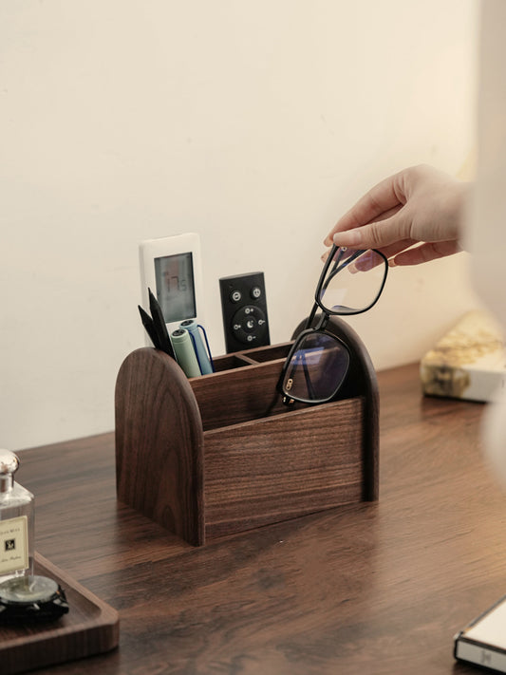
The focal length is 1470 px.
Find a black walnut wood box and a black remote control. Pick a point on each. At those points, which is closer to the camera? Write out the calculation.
Black walnut wood box: at (241, 440), depth ≈ 105.8 cm
Black remote control: at (244, 311), depth ≈ 117.5 cm
Comparison: 105.8 < 117.5
Answer: black walnut wood box
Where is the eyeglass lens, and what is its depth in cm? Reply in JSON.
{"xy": [316, 367], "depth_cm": 111.7}
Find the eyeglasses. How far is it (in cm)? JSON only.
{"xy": [317, 343], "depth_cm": 112.0}
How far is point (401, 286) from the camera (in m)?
1.532
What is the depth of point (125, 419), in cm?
112.1
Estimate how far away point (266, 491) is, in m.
1.078
